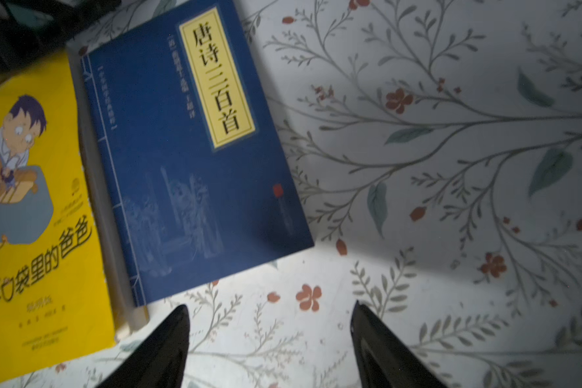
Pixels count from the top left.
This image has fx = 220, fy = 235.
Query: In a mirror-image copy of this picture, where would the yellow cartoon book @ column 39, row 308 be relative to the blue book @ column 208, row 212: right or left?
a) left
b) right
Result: b
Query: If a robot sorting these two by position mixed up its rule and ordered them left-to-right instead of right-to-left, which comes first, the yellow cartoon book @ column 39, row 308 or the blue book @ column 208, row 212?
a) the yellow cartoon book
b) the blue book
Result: a
